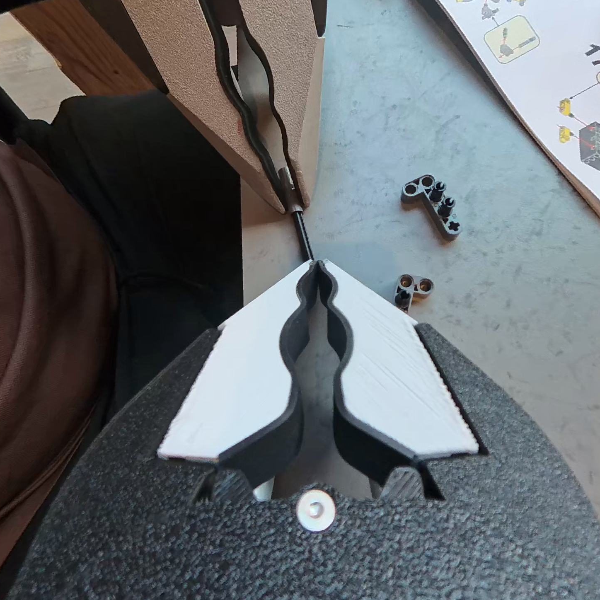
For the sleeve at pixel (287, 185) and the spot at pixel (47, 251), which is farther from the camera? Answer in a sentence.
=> Between the sleeve at pixel (287, 185) and the spot at pixel (47, 251), the greater distance from the camera belongs to the spot at pixel (47, 251).
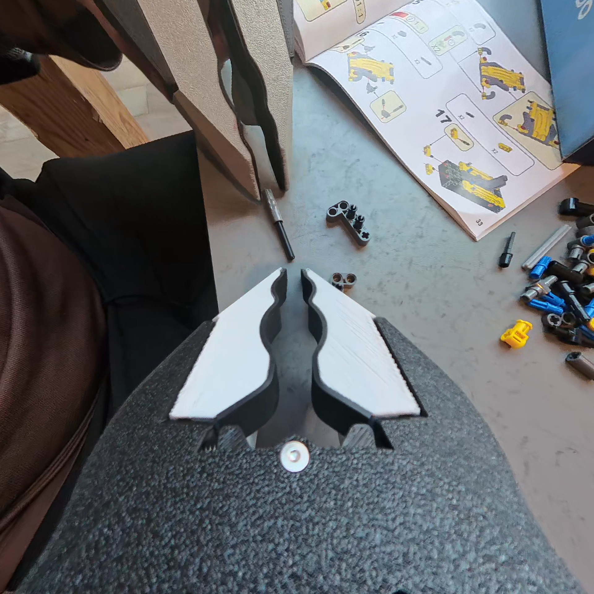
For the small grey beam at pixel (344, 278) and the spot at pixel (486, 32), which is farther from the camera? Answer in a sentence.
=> Between the small grey beam at pixel (344, 278) and the spot at pixel (486, 32), the greater distance from the camera belongs to the spot at pixel (486, 32).
